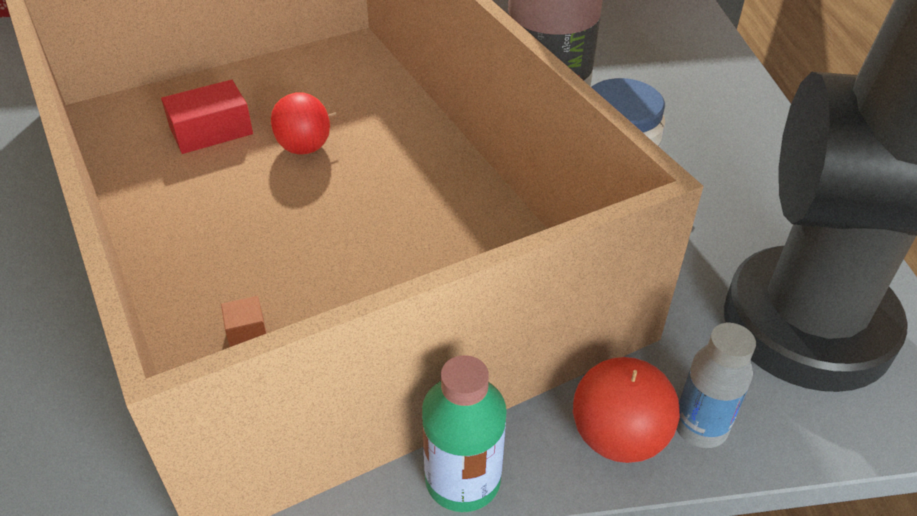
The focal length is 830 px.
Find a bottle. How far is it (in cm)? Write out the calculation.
Position in the image: (716, 386)
Edge pixels: (689, 374), (744, 396)
Span in pixels = √((744 - 689)² + (396 - 374)²) = 59 px
Real span ≈ 4.1 cm
Distance = focal length · real span / span in pixels = 830 · 4.1 / 59 = 57.7 cm
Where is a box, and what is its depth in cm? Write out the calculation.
Position in the image: (207, 116)
Edge pixels: (169, 126), (246, 104)
Span in pixels = √((246 - 169)² + (126 - 104)²) = 80 px
Real span ≈ 8.1 cm
Distance = focal length · real span / span in pixels = 830 · 8.1 / 80 = 84.0 cm
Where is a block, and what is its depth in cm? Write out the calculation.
Position in the image: (243, 320)
Edge pixels: (224, 325), (262, 317)
Span in pixels = √((262 - 224)² + (325 - 317)²) = 39 px
Real span ≈ 3.0 cm
Distance = focal length · real span / span in pixels = 830 · 3.0 / 39 = 63.8 cm
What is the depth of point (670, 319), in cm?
72.1
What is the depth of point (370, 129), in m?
0.909
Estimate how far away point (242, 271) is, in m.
0.754
